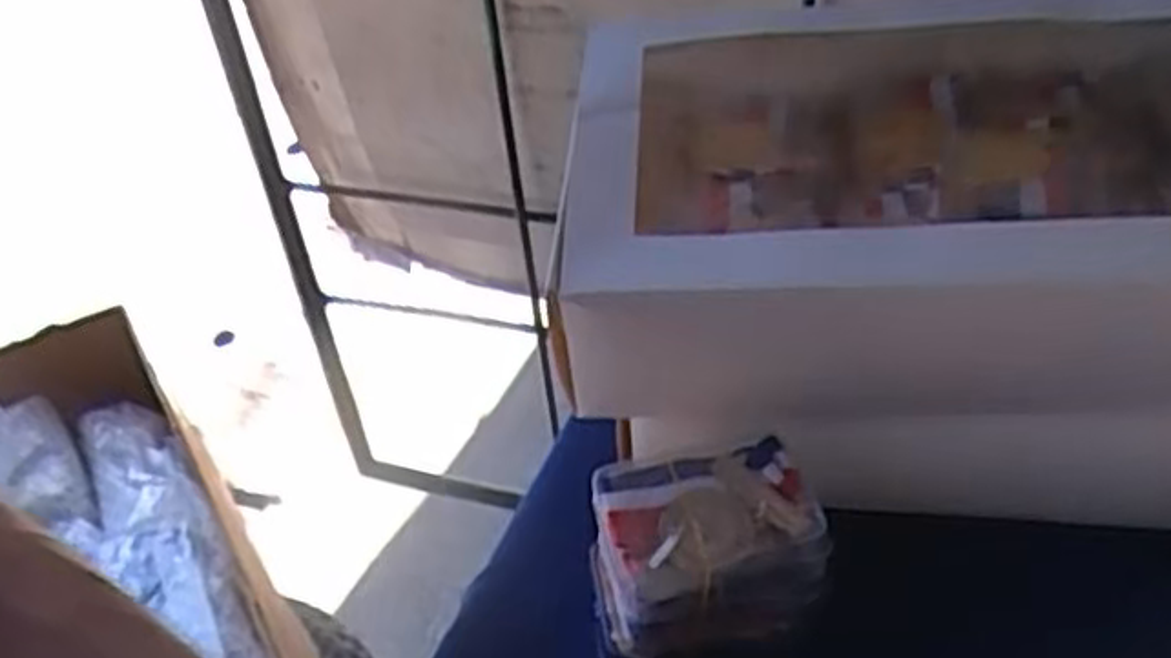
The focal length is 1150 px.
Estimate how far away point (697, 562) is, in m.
0.414
